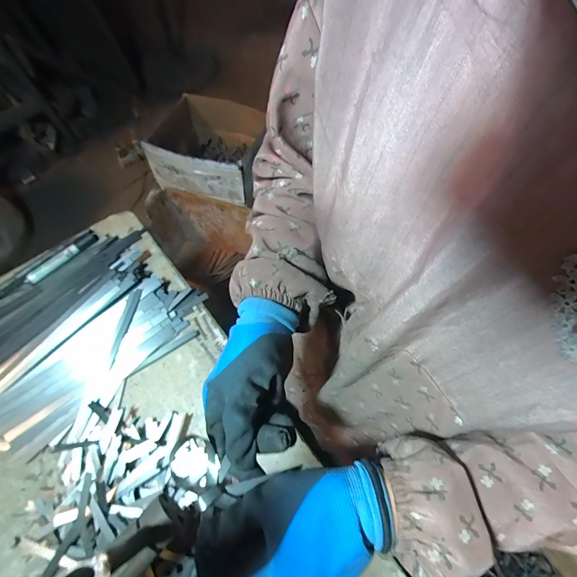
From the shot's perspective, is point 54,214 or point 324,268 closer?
point 324,268

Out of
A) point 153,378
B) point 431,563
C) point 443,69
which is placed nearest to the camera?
point 443,69

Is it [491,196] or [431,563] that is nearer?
[491,196]

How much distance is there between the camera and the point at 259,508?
21.8 centimetres

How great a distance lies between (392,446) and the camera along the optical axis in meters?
0.255

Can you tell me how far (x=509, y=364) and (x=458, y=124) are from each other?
0.146 metres

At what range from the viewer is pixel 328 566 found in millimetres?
200

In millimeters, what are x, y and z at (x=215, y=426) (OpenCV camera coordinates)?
(-64, 121, 267)

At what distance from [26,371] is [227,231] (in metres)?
0.784

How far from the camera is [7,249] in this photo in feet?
3.595

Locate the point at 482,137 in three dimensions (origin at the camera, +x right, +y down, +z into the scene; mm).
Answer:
(99, -77, 155)

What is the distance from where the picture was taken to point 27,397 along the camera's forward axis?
0.434 meters

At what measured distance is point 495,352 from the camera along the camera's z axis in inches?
7.75

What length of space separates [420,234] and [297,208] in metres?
0.156

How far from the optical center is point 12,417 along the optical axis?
427mm

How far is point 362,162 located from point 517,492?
0.840 ft

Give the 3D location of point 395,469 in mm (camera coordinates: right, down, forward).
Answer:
(79, 134, 226)

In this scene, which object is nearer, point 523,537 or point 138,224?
point 523,537

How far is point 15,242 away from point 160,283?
983mm

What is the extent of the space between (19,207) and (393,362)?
1.508 metres

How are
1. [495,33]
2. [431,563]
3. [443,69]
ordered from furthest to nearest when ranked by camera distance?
[431,563]
[443,69]
[495,33]

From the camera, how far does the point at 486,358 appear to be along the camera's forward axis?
203 millimetres

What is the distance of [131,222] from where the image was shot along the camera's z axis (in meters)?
0.568
